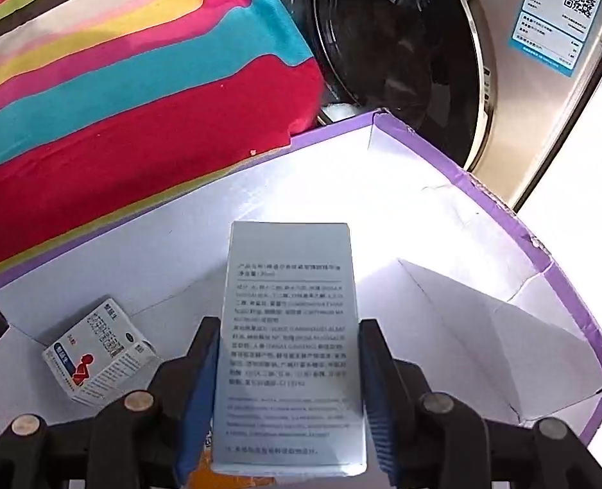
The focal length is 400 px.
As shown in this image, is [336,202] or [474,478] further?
[336,202]

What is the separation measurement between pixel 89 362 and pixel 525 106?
414mm

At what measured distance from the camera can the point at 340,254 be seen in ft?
0.403

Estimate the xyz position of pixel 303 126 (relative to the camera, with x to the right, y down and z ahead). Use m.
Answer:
(0.002, -0.064, 0.208)

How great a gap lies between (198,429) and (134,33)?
279 millimetres

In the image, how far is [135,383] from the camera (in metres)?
0.253

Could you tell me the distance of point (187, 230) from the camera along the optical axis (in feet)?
0.797

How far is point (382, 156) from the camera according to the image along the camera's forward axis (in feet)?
0.870

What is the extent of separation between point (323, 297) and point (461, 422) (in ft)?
0.182

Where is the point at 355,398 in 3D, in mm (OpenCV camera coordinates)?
(15, 41, 100)

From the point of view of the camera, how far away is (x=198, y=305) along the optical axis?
0.286 meters

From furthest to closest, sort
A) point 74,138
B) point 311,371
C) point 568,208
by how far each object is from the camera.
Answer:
point 568,208 → point 74,138 → point 311,371

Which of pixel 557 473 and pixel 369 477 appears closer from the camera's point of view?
pixel 557 473

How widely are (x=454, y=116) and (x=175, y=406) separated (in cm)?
38.0

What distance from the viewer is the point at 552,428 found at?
6.4 cm

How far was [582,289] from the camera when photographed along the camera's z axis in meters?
0.426

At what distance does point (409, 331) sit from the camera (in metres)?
0.285

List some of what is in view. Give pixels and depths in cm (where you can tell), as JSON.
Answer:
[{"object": "pale grey printed box", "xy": [289, 339], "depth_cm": 10.7}, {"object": "open cardboard box", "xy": [556, 278], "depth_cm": 19.0}, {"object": "washing machine", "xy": [413, 18]}]
